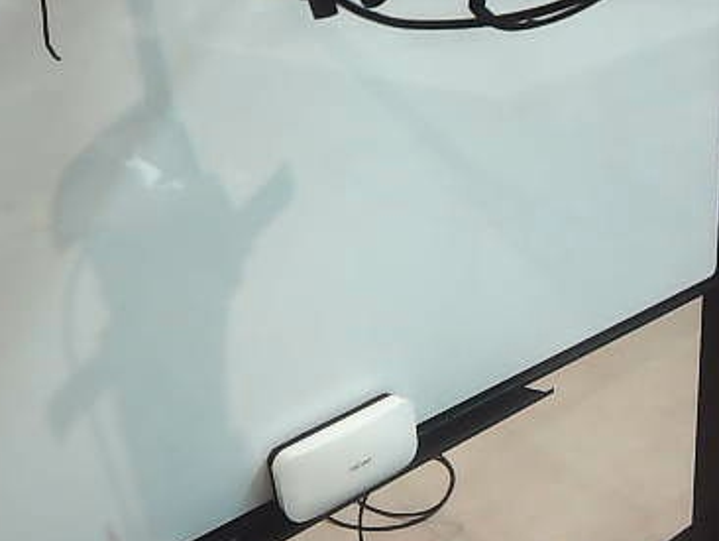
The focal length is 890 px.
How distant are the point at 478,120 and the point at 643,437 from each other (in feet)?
4.189

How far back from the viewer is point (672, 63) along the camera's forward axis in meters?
0.834

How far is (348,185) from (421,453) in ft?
0.804

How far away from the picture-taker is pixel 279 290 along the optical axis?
64.5 cm

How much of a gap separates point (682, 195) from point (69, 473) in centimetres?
62.9

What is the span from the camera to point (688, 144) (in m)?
0.883

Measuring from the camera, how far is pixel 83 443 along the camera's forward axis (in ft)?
1.921

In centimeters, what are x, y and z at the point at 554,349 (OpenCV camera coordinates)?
(17.9, 7.2, 85.1)

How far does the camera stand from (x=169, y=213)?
57.4 cm

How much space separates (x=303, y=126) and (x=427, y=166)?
0.121 metres

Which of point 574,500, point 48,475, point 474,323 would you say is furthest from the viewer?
point 574,500

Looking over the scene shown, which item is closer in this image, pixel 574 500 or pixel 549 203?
pixel 549 203

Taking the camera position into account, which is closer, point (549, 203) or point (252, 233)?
point (252, 233)

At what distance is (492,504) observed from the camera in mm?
1678

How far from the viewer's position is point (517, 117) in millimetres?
738

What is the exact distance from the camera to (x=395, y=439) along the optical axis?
0.722 metres

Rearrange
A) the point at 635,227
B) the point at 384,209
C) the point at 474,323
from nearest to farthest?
the point at 384,209
the point at 474,323
the point at 635,227

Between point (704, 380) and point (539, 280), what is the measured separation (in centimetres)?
35.3

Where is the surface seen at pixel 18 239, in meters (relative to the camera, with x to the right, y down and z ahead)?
(-0.205, -0.019, 0.520)

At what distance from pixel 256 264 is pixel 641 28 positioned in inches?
16.13

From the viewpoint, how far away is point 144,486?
0.623m

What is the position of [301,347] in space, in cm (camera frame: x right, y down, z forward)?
(-4.4, 5.8, 67.3)

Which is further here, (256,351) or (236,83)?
(256,351)
